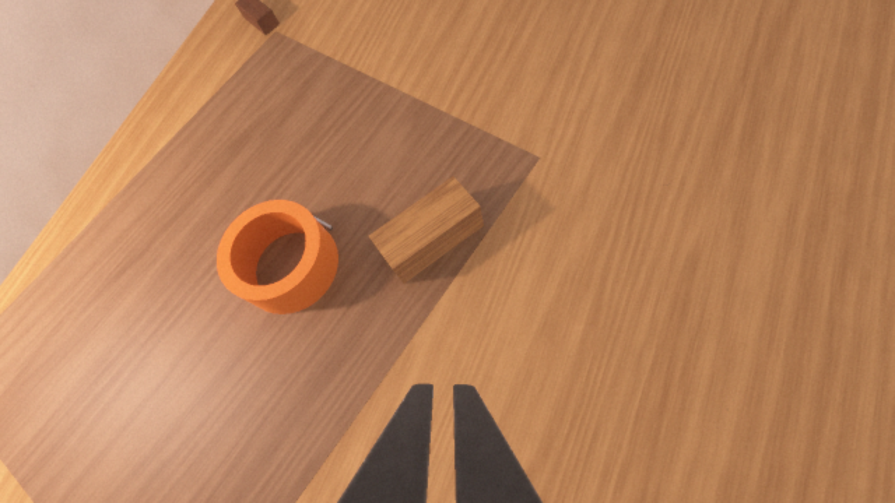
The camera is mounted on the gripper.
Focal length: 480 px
For the fingers to line up with the block at (428, 229), the hand should shift 16 millimeters to the left.
To bring the fingertips to the surface at (843, 436), the gripper must move 304 millimeters to the right, 132 millimeters down and 202 millimeters forward.
Along the tool axis, the block at (428, 229) sits beyond the tool tip by 301 millimeters.
Of the surface at (498, 347) and the surface at (657, 210), the one the claw is nearest to is the surface at (498, 347).
The side offset from the fingertips to the roll of tape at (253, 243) works out to 197 millimeters to the left.
The depth of the roll of tape is 488 millimeters.
